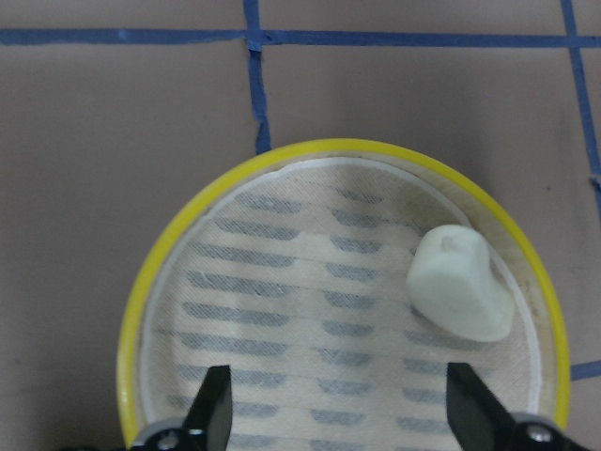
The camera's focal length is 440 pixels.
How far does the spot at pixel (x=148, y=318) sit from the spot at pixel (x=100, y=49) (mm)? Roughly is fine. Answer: It comes to 156 millimeters.
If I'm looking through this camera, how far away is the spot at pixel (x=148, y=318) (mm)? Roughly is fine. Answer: Estimated at 215 millimeters.
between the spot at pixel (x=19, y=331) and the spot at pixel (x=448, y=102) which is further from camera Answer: That's the spot at pixel (x=448, y=102).
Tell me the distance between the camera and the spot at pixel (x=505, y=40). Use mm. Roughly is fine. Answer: Somewhere near 301 millimeters.
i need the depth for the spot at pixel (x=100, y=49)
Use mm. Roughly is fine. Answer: About 251 millimeters from the camera.
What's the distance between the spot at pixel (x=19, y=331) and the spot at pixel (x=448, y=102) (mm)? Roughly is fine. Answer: It comes to 290 millimeters.
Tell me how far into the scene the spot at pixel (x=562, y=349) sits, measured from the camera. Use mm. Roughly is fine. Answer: Estimated at 234 millimeters.
